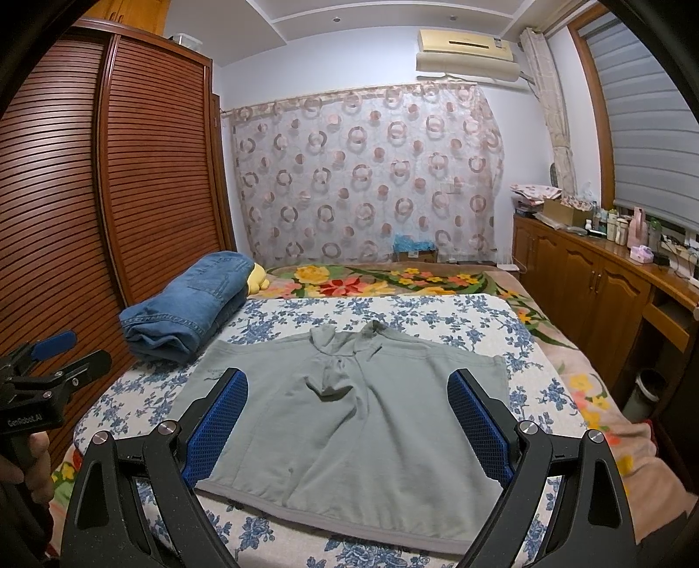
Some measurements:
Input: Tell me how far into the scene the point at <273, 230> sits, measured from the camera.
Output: Roughly 2.228 meters.
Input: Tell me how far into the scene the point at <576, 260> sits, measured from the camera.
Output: Roughly 1.089 meters.
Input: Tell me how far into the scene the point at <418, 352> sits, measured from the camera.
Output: Roughly 0.360 meters.
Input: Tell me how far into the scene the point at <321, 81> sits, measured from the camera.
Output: Roughly 1.658 meters.
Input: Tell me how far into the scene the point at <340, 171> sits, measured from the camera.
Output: Roughly 1.953 meters.
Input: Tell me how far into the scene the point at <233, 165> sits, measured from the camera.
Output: Roughly 2.026 meters.
